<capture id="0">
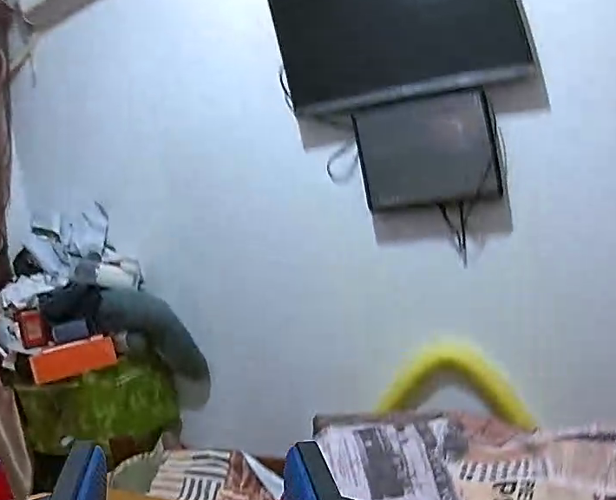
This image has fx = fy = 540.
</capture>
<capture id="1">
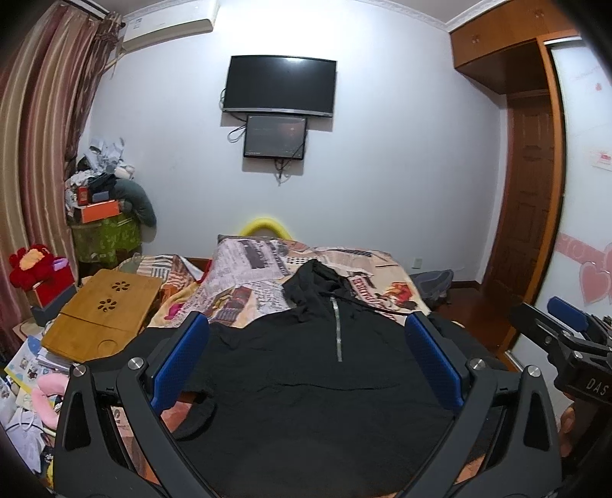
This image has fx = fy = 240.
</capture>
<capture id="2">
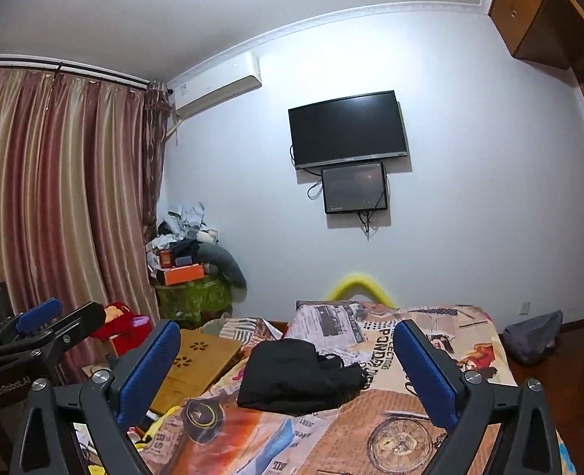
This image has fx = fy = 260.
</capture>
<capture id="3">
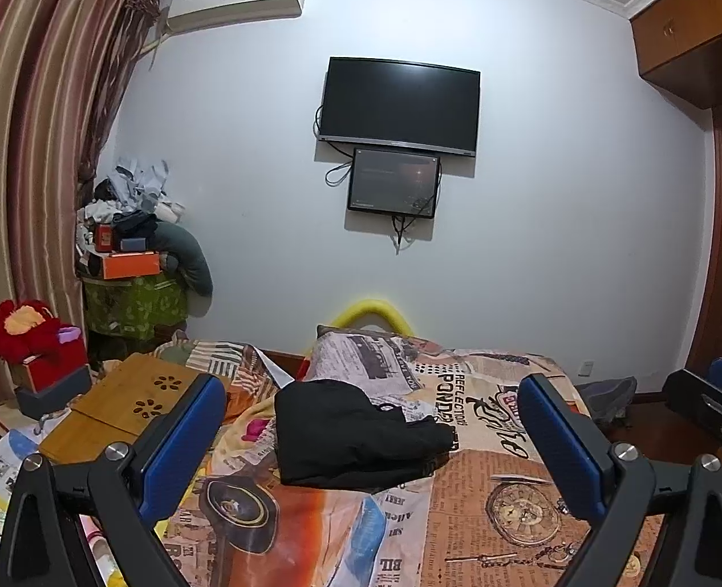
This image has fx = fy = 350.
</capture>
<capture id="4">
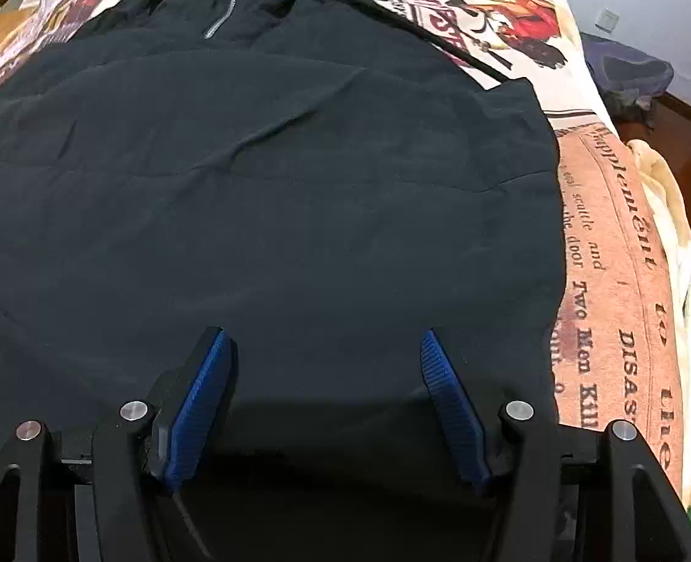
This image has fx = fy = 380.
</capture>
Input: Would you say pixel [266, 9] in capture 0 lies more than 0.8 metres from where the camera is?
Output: Yes.
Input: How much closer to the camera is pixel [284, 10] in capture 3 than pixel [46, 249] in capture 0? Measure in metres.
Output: 0.54
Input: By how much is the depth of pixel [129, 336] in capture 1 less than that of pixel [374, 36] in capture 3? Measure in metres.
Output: 0.89
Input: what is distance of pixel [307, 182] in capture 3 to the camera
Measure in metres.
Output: 1.57
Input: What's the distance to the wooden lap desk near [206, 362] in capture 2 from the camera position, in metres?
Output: 0.83
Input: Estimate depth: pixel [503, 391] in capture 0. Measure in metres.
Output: 1.47
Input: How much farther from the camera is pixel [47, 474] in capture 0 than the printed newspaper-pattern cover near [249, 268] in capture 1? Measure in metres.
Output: 0.92
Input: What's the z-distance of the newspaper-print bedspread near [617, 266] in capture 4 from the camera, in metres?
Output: 0.15
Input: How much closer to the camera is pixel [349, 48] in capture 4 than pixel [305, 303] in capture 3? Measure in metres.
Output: 1.49
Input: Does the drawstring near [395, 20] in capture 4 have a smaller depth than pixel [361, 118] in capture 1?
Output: Yes.
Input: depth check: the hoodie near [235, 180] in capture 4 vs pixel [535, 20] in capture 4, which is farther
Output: pixel [535, 20] in capture 4
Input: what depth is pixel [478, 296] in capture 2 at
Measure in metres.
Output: 1.28
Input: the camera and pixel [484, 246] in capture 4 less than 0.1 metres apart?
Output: No.
